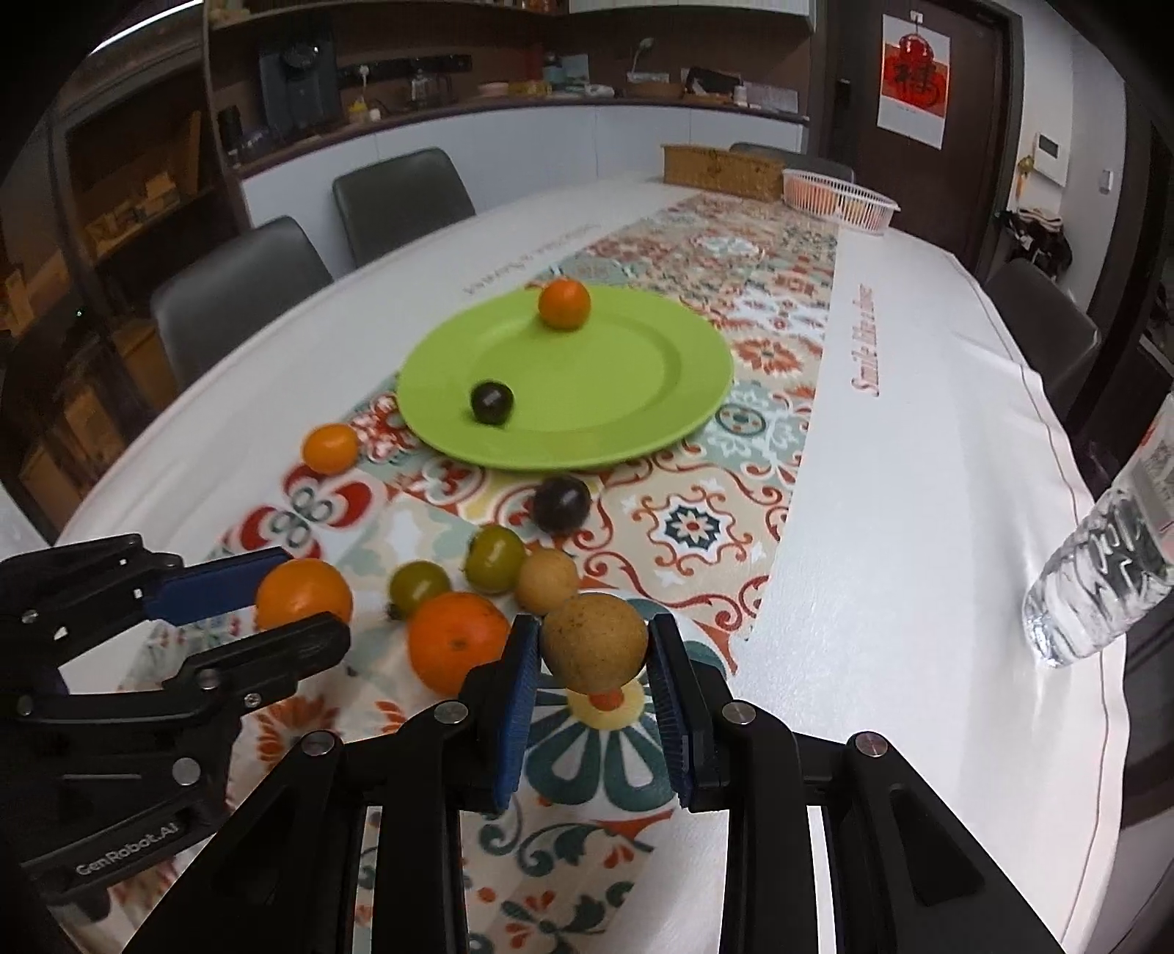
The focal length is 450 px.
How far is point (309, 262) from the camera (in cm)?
70.0
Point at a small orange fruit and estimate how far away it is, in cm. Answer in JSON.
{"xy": [564, 303], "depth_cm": 31.1}
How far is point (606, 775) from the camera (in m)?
0.14
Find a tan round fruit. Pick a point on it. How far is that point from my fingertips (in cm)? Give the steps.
Where the fingertips would meet: pixel (597, 629), depth ≈ 12.9 cm
Tan round fruit: pixel (596, 637), depth ≈ 10.7 cm
Forward = object depth - fingertip depth = 10.7 - 12.9 = -2.2 cm
Right of the fingertips ≈ 0.0 cm
Down from the fingertips ≈ -0.4 cm
Distance = sqrt(forward^2 + right^2 + down^2) = sqrt((-2.2)^2 + 0.0^2 + (-0.4)^2) = 2.2 cm
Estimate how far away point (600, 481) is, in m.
0.24
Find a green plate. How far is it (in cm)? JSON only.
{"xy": [605, 392], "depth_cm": 27.9}
